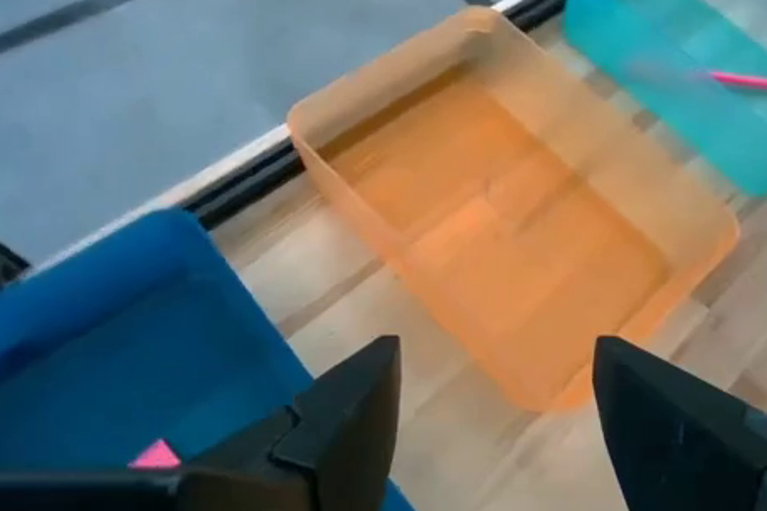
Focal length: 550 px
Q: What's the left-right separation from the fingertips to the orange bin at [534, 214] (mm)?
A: 46 mm to the right
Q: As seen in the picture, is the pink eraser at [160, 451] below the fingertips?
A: yes
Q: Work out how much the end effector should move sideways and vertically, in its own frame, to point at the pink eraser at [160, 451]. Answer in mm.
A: 178 mm to the left / 145 mm down
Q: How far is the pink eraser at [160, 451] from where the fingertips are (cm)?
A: 27.7 cm
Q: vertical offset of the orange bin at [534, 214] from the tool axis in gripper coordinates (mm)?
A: 47 mm down
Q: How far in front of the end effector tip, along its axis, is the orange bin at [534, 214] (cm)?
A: 30.8 cm
